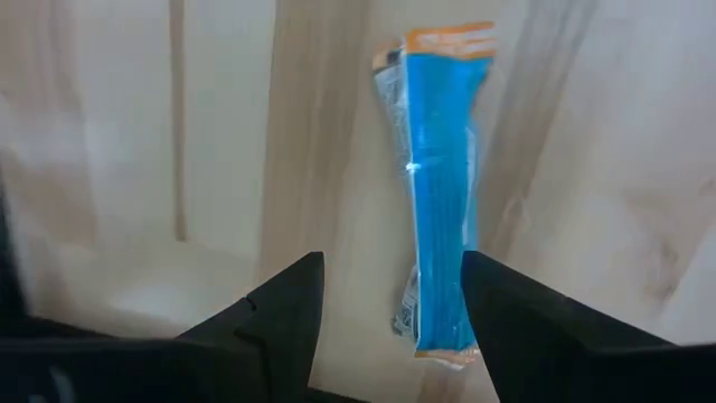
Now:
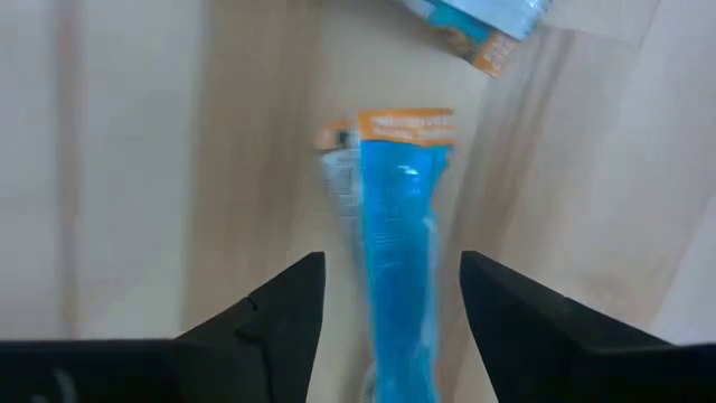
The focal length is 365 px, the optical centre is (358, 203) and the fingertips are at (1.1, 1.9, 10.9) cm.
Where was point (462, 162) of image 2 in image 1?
[503, 77]
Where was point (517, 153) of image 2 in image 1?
[557, 68]
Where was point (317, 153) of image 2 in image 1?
[370, 75]
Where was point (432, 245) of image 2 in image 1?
[472, 149]
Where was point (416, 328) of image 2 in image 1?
[457, 233]
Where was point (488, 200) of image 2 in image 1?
[528, 113]
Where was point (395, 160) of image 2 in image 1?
[438, 73]
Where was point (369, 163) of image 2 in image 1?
[413, 72]
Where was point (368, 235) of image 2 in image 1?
[413, 145]
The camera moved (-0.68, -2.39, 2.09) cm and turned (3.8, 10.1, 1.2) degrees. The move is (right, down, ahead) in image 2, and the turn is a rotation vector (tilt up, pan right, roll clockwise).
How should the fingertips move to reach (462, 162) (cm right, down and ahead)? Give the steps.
Match in image 1: (503, 77)
Lens distortion: small
With the camera's turn undone = (503, 77) rotated by (-3.8, -10.1, -1.2) degrees = (428, 107)
Shift in y = 107 − 162 = -55 px
Pixels from centre = 107 − 203 = -96 px
Depth = (focal length × move down − pixels from centre × move ahead) / shift = (365 × (-2.39) − (-96) × 2.09) / (-55) = (-872.35 − (-200.64)) / (-55) = -671.71 / (-55) = 12.2 cm
Right of the camera = (x − centre x) × depth / focal length = (462 − 358) × 12.2 / 365 = 3.5 cm
Down from the camera = (y − centre y) × depth / focal length = (162 − 203) × 12.2 / 365 = -1.4 cm
From the fingertips = (right, down, depth) − fingertips = (3.5, -1.4, 12.2) − (1.1, 1.9, 10.9) = (2.4, -3.3, 1.3) cm
Between the fingers? no
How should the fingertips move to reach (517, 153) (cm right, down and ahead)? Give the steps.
Match in image 1: (557, 68)
Lens distortion: small
With the camera's turn undone = (557, 68) rotated by (-3.8, -10.1, -1.2) degrees = (475, 101)
Shift in y = 101 − 153 = -52 px
Pixels from centre = 101 − 203 = -102 px
Depth = (focal length × move down − pixels from centre × move ahead) / shift = (365 × (-2.39) − (-102) × 2.09) / (-52) = (-872.35 − (-213.18)) / (-52) = -659.17 / (-52) = 12.7 cm
Right of the camera = (x − centre x) × depth / focal length = (517 − 358) × 12.7 / 365 = 5.5 cm
Down from the camera = (y − centre y) × depth / focal length = (153 − 203) × 12.7 / 365 = -1.7 cm
From the fingertips = (right, down, depth) − fingertips = (5.5, -1.7, 12.7) − (1.1, 1.9, 10.9) = (4.4, -3.6, 1.8) cm
Between the fingers? no
